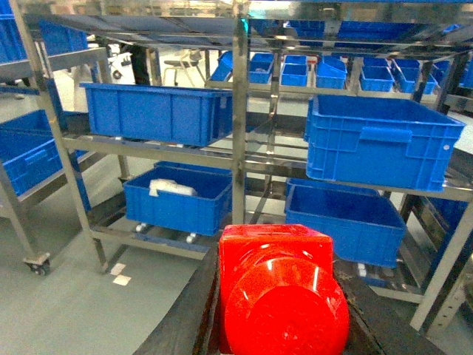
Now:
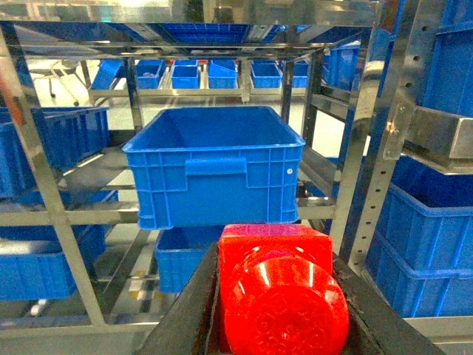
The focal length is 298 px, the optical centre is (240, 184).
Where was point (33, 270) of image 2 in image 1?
[192, 208]
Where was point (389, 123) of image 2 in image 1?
out of view
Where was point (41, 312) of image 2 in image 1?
[193, 241]
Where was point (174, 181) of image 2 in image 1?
[346, 143]
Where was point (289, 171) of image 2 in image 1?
[445, 147]
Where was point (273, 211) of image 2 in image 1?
[423, 179]
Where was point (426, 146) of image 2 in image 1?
out of view
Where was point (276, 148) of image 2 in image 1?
[440, 125]
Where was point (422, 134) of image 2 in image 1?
out of view
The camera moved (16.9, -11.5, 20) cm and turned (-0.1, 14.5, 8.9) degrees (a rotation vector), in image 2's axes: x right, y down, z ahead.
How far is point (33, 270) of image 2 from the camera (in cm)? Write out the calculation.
Same point in image 1: (192, 208)
Lens distortion: small
Corrected for the turn = (192, 208) rotated by (0.1, -14.5, -8.9) degrees = (115, 223)
Parallax in x = 115 - 33 = 82 px
Pixels from centre = 115 - 240 = -125 px
Depth = (focal length * move right - pixels from centre * move ahead) / parallax = (298 * 16.9 - (-125) * 20) / 82 = (5036.2 - (-2500)) / 82 = 7536.2 / 82 = 91.9 cm
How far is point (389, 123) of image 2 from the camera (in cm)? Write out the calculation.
Same point in image 1: out of view, so can't triangulate
Depth ~ 63.5 cm
